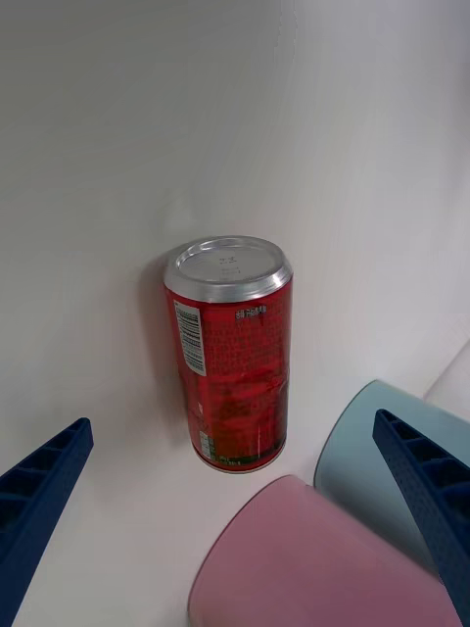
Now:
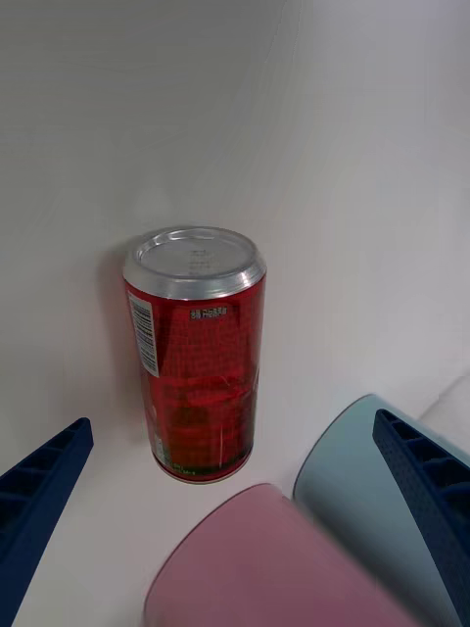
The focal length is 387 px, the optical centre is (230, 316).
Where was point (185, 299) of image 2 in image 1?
[230, 301]
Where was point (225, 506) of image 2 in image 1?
[255, 498]
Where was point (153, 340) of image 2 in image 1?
[200, 342]
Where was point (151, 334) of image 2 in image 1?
[198, 337]
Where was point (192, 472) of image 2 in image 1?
[237, 462]
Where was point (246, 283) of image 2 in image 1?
[278, 284]
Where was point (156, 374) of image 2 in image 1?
[203, 373]
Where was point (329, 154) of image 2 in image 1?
[329, 157]
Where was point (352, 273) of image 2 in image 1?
[355, 265]
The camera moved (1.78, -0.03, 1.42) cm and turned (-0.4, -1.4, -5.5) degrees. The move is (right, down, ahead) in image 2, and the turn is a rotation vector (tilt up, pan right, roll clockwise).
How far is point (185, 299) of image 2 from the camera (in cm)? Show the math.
In image 1: (230, 301)
Lens distortion: small
Without the rotation = (230, 301) rotated by (0.4, 1.4, 5.5) degrees = (241, 299)
Disparity in x = 241 - 185 = 56 px
Pixels from centre = 241 - 230 = 11 px
Depth = (focal length * move right - pixels from centre * move ahead) / disparity = (387 * 1.78 - 11 * 1.42) / 56 = (688.86 - 15.62) / 56 = 673.24 / 56 = 12.0 cm
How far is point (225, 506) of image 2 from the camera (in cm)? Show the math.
In image 1: (255, 498)
Lens distortion: small
Without the rotation = (255, 498) rotated by (0.4, 1.4, 5.5) degrees = (247, 497)
Disparity in x = 247 - 225 = 22 px
Pixels from centre = 247 - 230 = 17 px
Depth = (focal length * move right - pixels from centre * move ahead) / disparity = (387 * 1.78 - 17 * 1.42) / 22 = (688.86 - 24.14) / 22 = 664.72 / 22 = 30.2 cm
